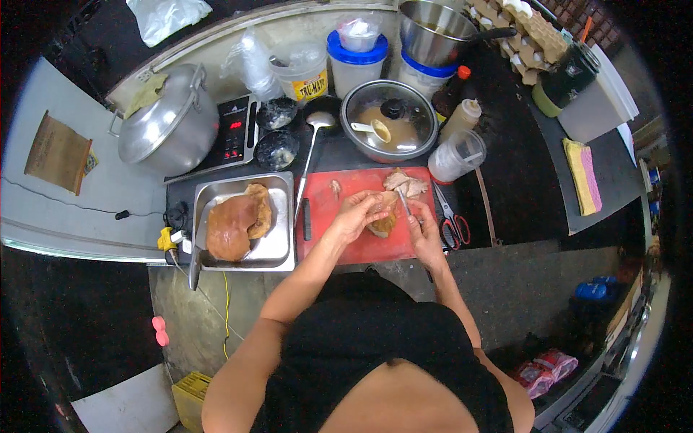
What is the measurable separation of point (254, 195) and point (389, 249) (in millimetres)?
411

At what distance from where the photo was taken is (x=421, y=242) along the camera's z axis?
0.374 metres

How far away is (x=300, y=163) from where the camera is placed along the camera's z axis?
59.0 centimetres

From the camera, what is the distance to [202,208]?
605 millimetres

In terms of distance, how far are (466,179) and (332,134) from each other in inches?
17.59

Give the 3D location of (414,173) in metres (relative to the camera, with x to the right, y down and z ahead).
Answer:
(0.218, -0.144, 0.607)

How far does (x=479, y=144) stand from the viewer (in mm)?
456

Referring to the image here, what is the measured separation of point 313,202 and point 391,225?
0.221 metres

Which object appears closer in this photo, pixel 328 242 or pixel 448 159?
pixel 328 242

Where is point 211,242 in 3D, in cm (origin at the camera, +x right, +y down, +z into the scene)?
(-34.3, 5.4, 52.4)

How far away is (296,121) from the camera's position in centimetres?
59.7

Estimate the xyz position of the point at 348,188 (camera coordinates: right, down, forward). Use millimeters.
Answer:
(26, -95, 616)

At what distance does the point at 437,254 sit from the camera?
367mm

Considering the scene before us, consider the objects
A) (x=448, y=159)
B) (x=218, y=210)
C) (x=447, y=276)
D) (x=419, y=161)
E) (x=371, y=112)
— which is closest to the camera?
(x=447, y=276)

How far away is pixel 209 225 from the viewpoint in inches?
21.86

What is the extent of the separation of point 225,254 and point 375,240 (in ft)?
1.333

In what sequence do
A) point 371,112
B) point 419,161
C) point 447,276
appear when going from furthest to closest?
point 371,112 > point 419,161 > point 447,276

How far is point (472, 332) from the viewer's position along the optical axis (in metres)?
0.336

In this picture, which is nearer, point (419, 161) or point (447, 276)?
point (447, 276)

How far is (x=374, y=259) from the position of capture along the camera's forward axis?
1.905 feet

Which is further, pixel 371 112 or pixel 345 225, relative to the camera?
pixel 371 112

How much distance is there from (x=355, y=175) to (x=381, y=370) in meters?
0.512

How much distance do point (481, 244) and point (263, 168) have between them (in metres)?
0.702
